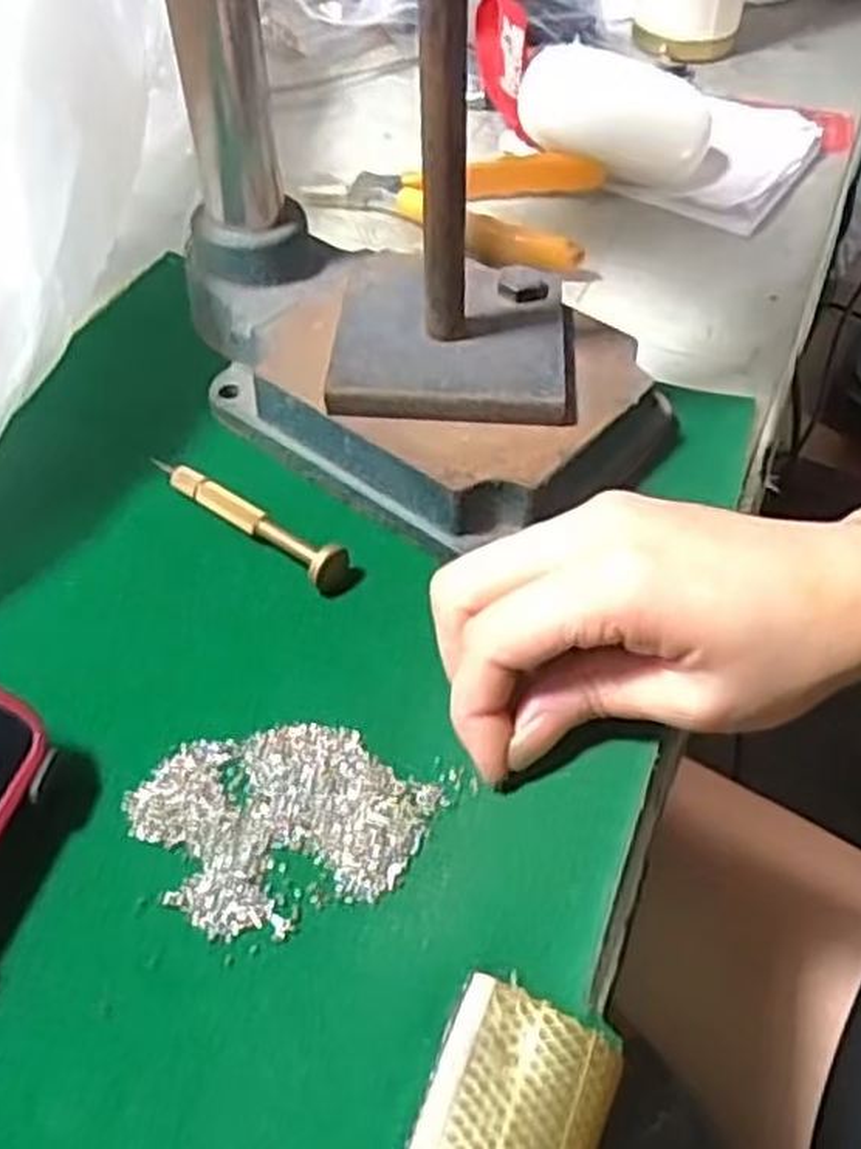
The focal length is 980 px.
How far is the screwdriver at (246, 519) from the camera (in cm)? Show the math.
Opposite edges: (154, 458), (342, 593)
True size across the line of sight: about 7.8 cm
Apparent size = sqrt((342 - 154)^2 + (593 - 458)^2) = 231 px
Depth = focal length * true size / apparent size = 980 * 7.8 / 231 = 33.1 cm
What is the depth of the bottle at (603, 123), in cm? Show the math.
Opposite edges: (522, 76), (707, 151)
True size across the line of sight: about 9.8 cm
Apparent size = sqrt((707 - 522)^2 + (151 - 76)^2) = 200 px
Depth = focal length * true size / apparent size = 980 * 9.8 / 200 = 48.0 cm
